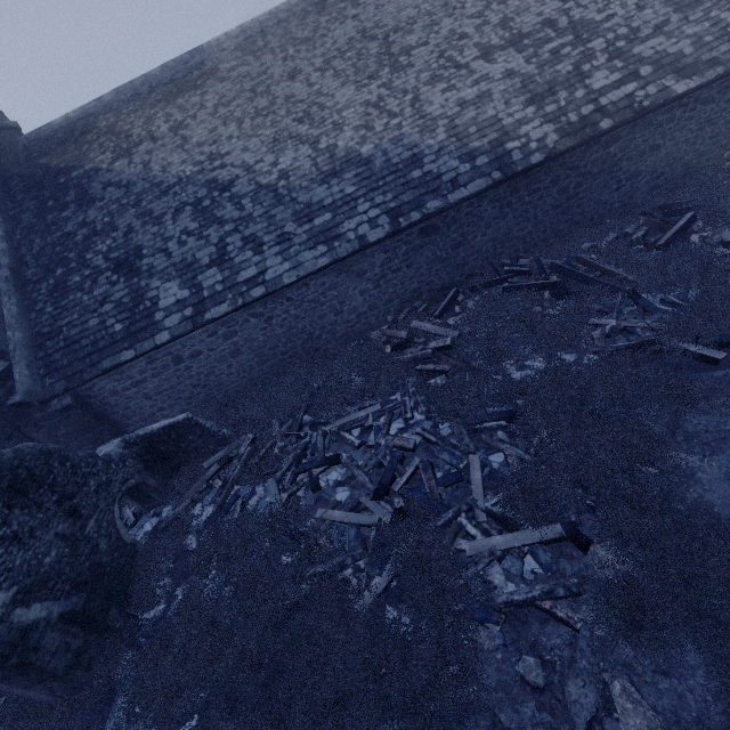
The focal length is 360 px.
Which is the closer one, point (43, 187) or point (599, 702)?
point (599, 702)

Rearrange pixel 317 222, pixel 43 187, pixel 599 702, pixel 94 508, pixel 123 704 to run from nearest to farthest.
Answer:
pixel 599 702 → pixel 123 704 → pixel 94 508 → pixel 317 222 → pixel 43 187

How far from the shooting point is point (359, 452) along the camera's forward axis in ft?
27.1

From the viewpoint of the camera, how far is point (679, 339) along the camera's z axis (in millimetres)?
7152

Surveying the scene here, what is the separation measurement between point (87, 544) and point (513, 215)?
13125 millimetres

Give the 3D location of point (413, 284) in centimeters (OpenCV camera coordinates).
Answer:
(150, -249, 1131)

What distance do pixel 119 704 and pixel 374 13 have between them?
1820 centimetres

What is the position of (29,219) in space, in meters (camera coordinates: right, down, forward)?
(-10.85, -4.70, 11.79)

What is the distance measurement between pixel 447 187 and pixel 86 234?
1113 centimetres

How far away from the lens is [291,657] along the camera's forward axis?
5.42 meters

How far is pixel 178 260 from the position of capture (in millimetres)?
10844

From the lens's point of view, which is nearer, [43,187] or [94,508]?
[94,508]

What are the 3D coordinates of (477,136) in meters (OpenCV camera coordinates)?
(3.17, -6.46, 10.30)

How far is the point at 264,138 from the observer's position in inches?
440

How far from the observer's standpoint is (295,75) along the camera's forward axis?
11547mm

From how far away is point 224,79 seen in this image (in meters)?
11.9

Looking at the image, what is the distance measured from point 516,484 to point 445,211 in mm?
7476

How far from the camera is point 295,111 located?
36.9ft

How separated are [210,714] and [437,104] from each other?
14.4 m

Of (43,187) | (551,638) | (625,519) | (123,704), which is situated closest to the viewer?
(551,638)

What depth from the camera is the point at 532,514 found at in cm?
584

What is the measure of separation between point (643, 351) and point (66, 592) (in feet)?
37.7

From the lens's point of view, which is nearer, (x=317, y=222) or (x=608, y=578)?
(x=608, y=578)
